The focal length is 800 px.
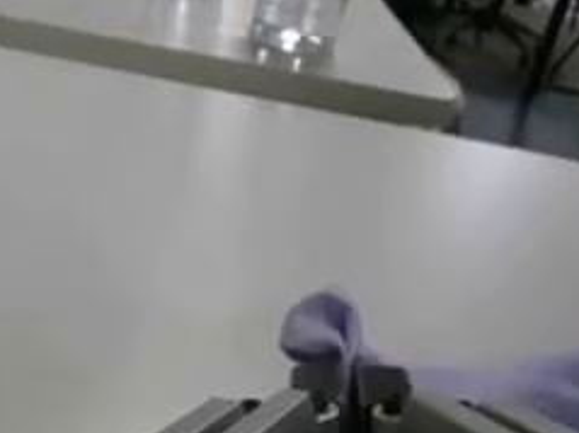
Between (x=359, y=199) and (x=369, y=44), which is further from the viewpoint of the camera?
(x=369, y=44)

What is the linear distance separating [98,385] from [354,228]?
167 mm

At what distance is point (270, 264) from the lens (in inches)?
13.70

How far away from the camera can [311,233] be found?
37.8 centimetres

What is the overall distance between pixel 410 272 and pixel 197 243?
0.325 ft

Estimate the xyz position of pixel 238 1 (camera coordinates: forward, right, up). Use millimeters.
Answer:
(682, -44, 185)

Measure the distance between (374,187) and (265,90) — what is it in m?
0.163

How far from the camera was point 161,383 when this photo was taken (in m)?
0.272

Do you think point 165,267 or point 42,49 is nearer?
point 165,267

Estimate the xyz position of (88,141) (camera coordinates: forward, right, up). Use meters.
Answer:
(0.403, -0.101, 0.038)

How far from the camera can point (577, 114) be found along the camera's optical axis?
330.5 cm

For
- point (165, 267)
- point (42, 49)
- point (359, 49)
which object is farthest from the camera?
point (359, 49)

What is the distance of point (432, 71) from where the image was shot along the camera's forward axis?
642 millimetres

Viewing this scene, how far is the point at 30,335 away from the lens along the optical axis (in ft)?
0.906

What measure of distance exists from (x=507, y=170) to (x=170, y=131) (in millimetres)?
214

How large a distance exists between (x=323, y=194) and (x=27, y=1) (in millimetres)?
282

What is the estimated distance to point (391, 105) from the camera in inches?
22.95

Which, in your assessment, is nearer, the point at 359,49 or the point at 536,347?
the point at 536,347

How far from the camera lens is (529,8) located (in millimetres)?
4299

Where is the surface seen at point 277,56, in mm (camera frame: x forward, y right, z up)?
(579, -9, 116)

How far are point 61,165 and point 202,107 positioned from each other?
11.6cm

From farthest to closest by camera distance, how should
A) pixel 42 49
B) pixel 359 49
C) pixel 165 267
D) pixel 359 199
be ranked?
pixel 359 49 → pixel 42 49 → pixel 359 199 → pixel 165 267

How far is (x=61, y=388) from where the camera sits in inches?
10.20
